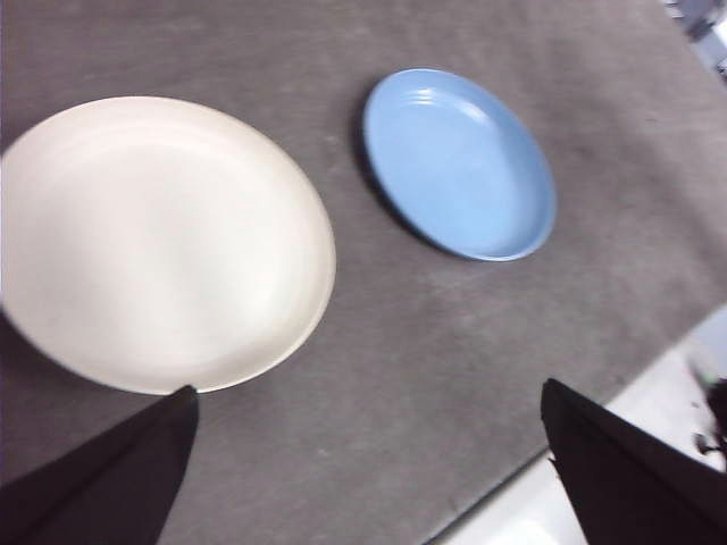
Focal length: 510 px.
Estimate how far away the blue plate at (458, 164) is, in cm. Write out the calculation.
True size: about 20.7 cm
Opposite edges: (379, 85), (538, 245)
Apparent size = sqrt((538 - 379)^2 + (245 - 85)^2) = 226 px
Distance from the camera = focal length * true size / apparent size = 510 * 20.7 / 226 = 46.7 cm
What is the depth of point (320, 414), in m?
0.343
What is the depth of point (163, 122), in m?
0.355
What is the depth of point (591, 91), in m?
0.670
